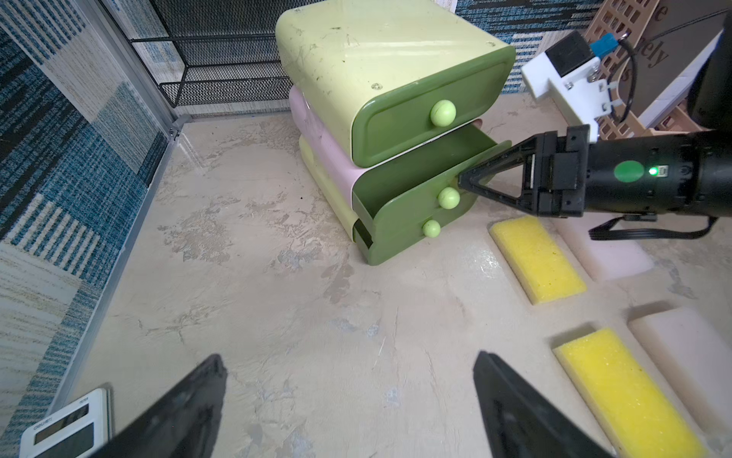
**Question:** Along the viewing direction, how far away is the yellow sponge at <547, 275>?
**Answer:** Approximately 33.9 cm.

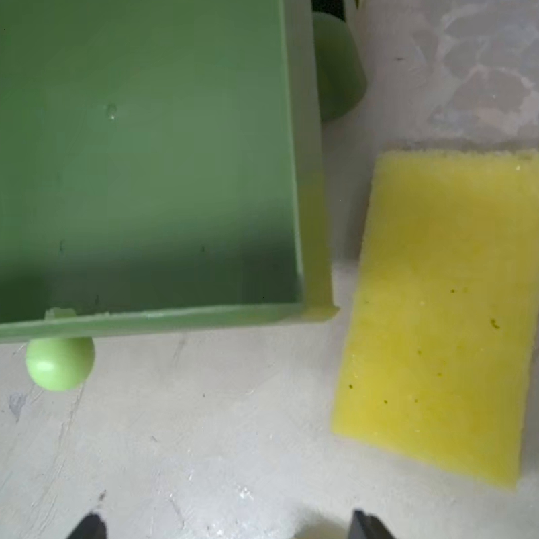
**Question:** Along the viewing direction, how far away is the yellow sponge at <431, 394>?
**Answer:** Approximately 17.3 cm.

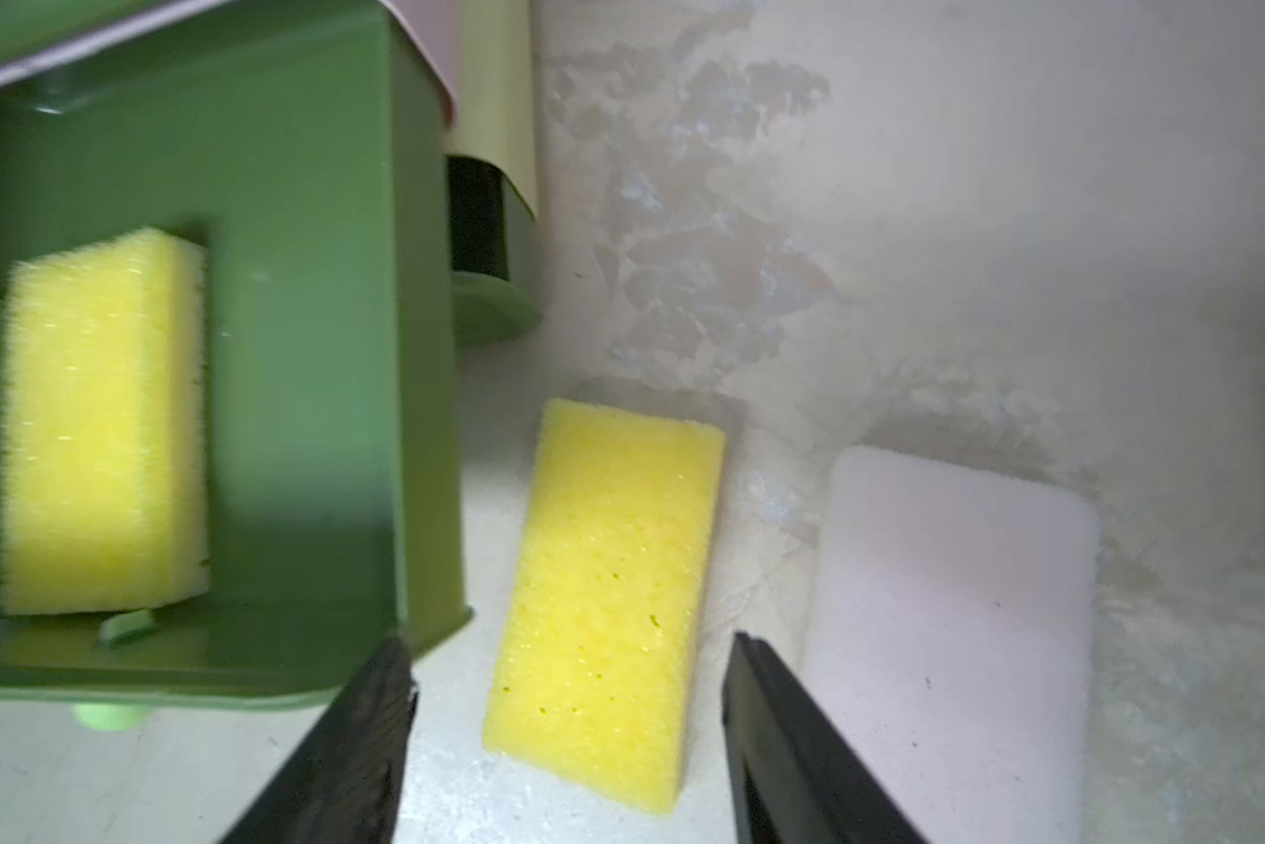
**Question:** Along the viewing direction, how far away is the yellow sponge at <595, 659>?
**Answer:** Approximately 20.9 cm.

